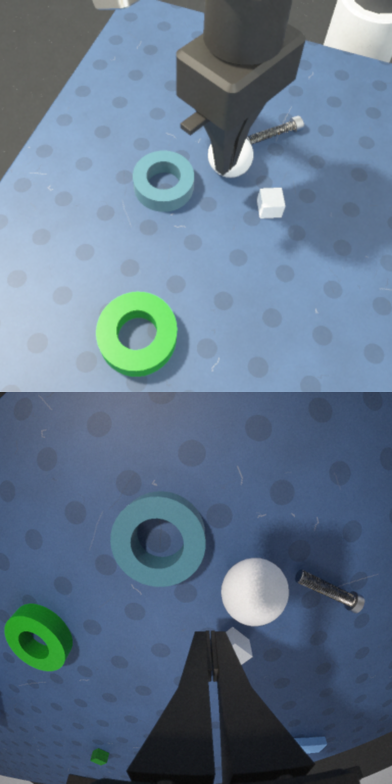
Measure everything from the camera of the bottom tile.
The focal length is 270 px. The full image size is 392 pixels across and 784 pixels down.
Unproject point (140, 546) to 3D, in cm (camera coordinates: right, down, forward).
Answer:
(-3.7, -2.7, 17.4)

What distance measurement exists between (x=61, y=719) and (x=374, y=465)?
1.367ft

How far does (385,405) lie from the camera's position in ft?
0.395

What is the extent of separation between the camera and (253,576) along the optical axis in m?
0.150

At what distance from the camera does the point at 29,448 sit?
5.57 inches

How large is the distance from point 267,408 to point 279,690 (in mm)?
242

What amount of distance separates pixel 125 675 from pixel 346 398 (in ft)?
0.934

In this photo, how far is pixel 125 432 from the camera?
5.52 inches

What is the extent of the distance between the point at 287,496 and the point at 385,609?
0.463 feet

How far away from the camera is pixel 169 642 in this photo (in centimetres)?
21.8

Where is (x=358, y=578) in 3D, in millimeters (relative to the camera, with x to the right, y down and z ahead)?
(127, -7, 185)

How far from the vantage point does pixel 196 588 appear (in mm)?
193

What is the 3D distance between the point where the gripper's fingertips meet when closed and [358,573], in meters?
0.127

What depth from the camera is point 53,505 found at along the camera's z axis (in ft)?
0.533

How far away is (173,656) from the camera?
226 millimetres

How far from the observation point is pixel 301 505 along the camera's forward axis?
16.0 cm

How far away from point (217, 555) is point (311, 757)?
0.367 m

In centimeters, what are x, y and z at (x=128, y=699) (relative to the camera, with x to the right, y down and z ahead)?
(-7.0, 11.6, 26.0)

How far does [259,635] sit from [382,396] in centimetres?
20.4
